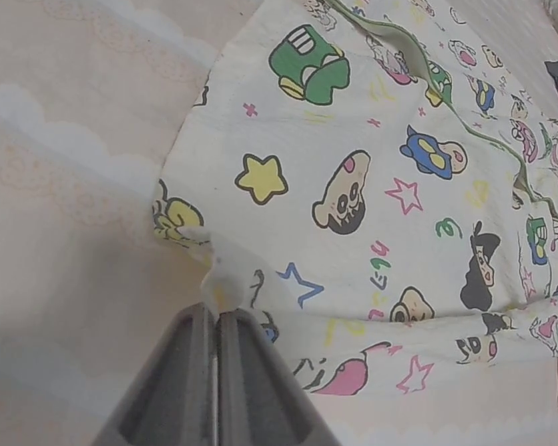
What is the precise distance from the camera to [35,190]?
4.06 inches

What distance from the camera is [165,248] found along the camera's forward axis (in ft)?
0.413

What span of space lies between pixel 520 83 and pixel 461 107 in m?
0.270

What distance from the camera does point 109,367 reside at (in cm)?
10.6

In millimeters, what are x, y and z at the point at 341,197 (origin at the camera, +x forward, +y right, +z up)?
(172, 30, 12)

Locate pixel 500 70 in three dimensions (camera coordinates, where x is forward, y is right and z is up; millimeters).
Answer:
(383, 291, 174)

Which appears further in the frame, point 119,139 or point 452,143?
point 452,143

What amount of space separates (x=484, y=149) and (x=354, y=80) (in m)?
0.132

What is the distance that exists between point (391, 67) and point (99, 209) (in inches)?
8.85

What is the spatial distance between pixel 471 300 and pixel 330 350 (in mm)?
130

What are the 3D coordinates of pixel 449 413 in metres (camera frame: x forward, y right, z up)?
(0.181, 0.095, -0.107)

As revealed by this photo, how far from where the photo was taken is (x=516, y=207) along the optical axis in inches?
10.65

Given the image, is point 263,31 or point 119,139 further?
point 263,31

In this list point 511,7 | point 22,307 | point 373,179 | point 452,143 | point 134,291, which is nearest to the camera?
point 22,307

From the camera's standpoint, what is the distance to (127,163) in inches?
4.91

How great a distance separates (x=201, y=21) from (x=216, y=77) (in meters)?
0.040

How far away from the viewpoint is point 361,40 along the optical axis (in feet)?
0.777

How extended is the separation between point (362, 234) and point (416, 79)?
134 mm

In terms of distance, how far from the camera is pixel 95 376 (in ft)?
0.337

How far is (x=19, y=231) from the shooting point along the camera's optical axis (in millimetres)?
98

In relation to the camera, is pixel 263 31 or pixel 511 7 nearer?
pixel 263 31

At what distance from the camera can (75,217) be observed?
0.361 feet

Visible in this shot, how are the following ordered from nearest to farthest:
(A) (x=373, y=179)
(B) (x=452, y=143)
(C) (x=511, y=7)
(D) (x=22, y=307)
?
(D) (x=22, y=307)
(A) (x=373, y=179)
(B) (x=452, y=143)
(C) (x=511, y=7)
